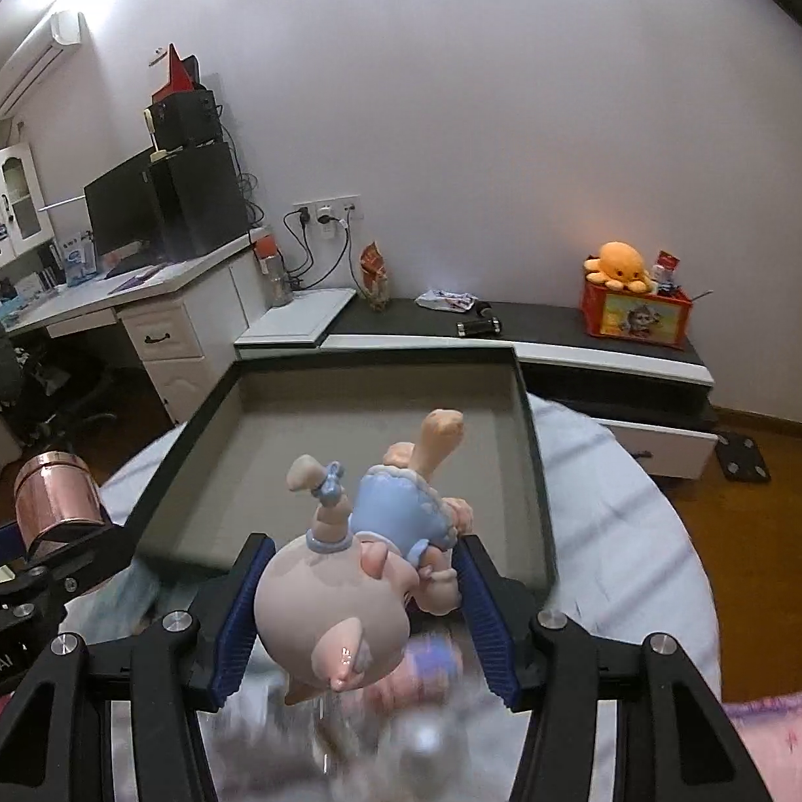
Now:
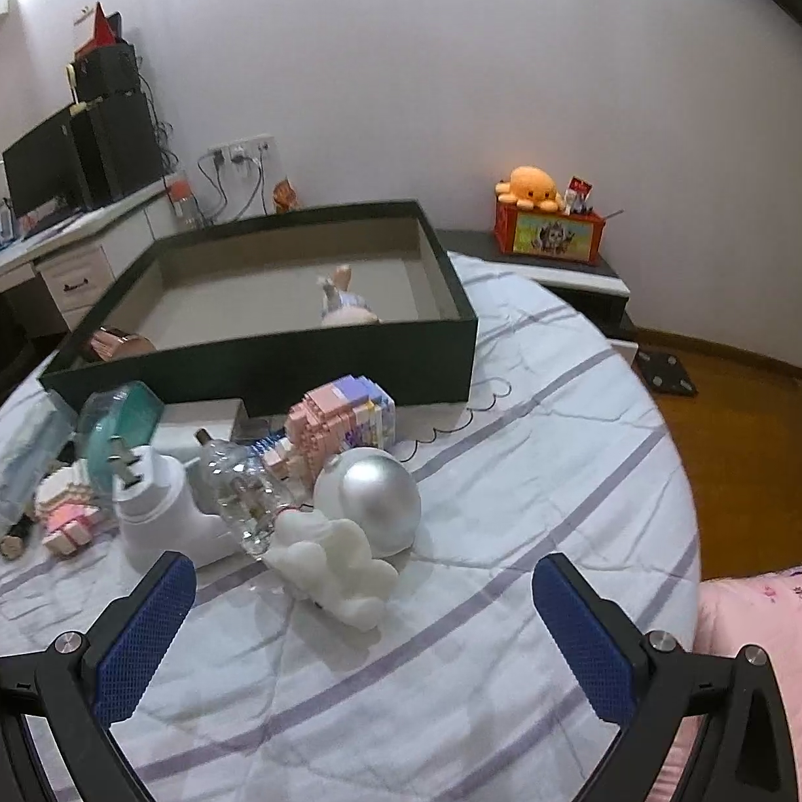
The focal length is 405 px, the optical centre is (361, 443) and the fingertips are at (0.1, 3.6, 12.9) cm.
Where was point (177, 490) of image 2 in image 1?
[260, 726]
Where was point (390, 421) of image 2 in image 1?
[457, 674]
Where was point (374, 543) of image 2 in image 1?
[421, 793]
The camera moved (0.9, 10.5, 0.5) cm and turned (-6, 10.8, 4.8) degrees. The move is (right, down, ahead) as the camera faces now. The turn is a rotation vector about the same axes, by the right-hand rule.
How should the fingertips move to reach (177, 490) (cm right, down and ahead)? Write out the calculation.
In image 1: (260, 726)
Lens distortion: too large to triangulate
Depth by eye ~ 15.3 cm
Right of the camera ~ -7.6 cm
Down from the camera ~ 1.9 cm
From the fingertips = (right, down, depth) - fingertips = (-7.6, 1.9, 15.3) - (0.1, 3.6, 12.9) = (-7.7, -1.7, 2.4) cm
Between the fingers? no
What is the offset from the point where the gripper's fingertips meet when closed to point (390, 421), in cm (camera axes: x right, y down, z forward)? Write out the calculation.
In image 1: (457, 674)
Lens distortion: too large to triangulate
Depth by eye ~ 18.9 cm
Right of the camera = (x - centre x) * depth / focal length = (390 - 361) * 18.9 / 405 = 1.4 cm
Down from the camera = (y - centre y) * depth / focal length = (421 - 443) * 18.9 / 405 = -1.0 cm
From the fingertips = (right, down, depth) - fingertips = (1.4, -1.0, 18.9) - (0.1, 3.6, 12.9) = (1.3, -4.6, 6.0) cm
Between the fingers? no
